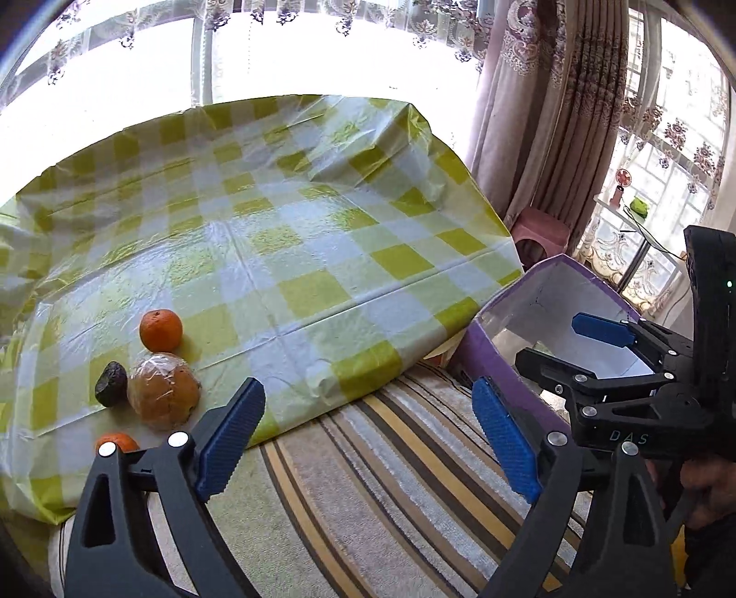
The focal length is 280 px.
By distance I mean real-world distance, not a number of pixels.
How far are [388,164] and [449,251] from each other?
0.670ft

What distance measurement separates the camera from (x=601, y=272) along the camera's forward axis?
142.2 centimetres

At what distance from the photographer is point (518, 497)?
0.131 meters

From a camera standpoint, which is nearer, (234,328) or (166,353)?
(166,353)

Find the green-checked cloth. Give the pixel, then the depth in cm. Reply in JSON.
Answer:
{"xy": [285, 239], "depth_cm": 33.6}

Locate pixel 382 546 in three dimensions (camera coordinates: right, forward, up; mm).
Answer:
(6, 108, -126)

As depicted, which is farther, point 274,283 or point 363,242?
point 363,242

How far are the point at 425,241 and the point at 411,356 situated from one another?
183 millimetres

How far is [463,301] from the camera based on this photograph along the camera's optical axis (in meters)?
0.289

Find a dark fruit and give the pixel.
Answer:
[111, 384]

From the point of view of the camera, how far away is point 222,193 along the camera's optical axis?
1.404ft

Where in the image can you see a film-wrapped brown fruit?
(164, 391)

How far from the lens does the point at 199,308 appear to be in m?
0.242

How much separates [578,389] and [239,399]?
149 millimetres

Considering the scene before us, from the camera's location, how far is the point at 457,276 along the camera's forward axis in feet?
1.042

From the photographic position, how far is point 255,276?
0.281 metres

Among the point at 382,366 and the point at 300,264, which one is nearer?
the point at 382,366

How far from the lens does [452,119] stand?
90.3 centimetres

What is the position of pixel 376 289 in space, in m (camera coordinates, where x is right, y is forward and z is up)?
(0.006, 0.287, 0.017)

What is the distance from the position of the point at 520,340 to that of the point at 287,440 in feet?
1.236
